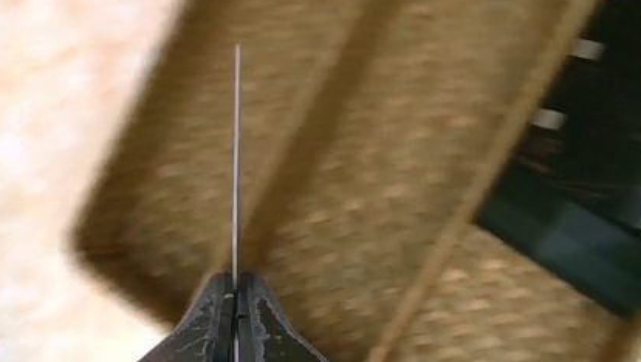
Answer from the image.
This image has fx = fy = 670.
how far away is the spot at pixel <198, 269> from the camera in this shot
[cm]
38.2 centimetres.
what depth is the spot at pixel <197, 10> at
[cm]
34.5 centimetres.
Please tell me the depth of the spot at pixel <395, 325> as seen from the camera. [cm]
33.9 centimetres.
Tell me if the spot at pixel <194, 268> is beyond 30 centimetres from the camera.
Yep.
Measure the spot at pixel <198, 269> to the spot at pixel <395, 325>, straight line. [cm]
11.8 centimetres.
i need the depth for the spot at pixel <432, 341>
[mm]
347 millimetres.
